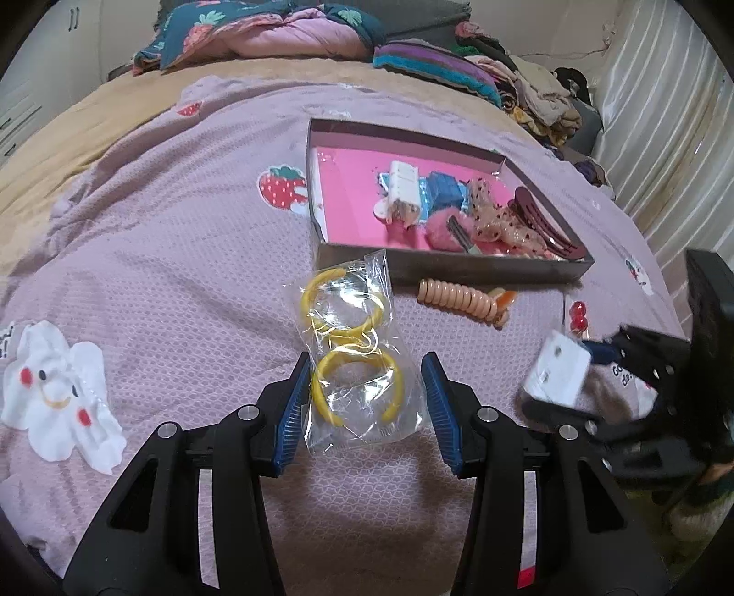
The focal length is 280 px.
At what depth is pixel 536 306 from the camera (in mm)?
224

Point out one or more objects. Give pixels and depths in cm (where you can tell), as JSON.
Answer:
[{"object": "pink floor", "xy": [330, 215], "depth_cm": 23.6}, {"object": "white plush flower", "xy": [58, 399]}]

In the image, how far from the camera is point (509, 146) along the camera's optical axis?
0.525 metres

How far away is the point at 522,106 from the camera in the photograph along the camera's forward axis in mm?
1280

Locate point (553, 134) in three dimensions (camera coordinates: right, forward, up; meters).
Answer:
(1.239, 1.356, 1.050)

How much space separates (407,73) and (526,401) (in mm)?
1230

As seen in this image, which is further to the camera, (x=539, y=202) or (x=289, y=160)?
(x=539, y=202)

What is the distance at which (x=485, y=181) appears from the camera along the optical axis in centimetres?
26.6

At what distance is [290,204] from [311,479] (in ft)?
0.690

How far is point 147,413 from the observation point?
0.112 meters

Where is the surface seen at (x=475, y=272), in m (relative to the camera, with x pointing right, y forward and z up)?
(0.083, 0.204, 0.016)

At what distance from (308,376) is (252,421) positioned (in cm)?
3.5

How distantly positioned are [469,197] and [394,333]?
0.203m

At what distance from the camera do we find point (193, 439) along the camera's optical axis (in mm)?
64

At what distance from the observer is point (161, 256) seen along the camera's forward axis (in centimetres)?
16.9

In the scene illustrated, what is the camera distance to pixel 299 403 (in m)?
0.091

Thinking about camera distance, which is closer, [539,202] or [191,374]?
[191,374]

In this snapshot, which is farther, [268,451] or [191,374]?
[191,374]
